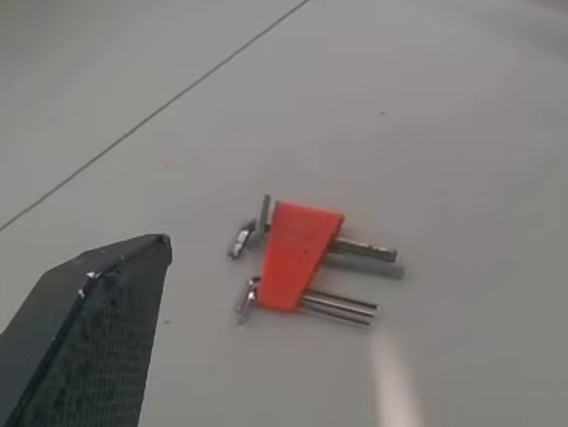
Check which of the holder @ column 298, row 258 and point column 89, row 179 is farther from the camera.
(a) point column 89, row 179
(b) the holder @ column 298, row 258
a
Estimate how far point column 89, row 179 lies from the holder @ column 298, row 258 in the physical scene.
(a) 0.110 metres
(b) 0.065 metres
a
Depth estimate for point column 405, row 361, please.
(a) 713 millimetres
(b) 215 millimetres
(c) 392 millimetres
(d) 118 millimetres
b
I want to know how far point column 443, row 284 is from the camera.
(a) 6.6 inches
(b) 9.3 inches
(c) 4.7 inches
b
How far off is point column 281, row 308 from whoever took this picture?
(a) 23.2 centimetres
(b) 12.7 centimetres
a
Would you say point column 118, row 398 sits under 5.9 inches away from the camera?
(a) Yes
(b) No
a
